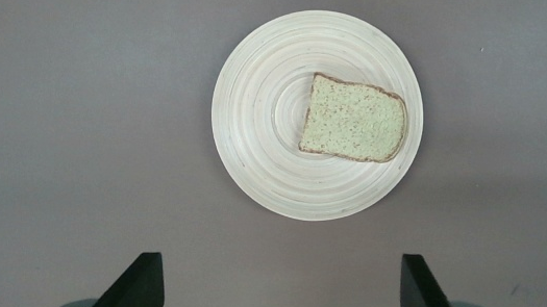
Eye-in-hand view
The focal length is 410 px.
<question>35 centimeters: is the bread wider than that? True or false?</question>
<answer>false</answer>
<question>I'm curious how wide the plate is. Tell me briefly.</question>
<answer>I'd say 30.3 centimeters.</answer>
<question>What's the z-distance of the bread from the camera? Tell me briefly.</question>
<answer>About 58.0 centimeters from the camera.</answer>
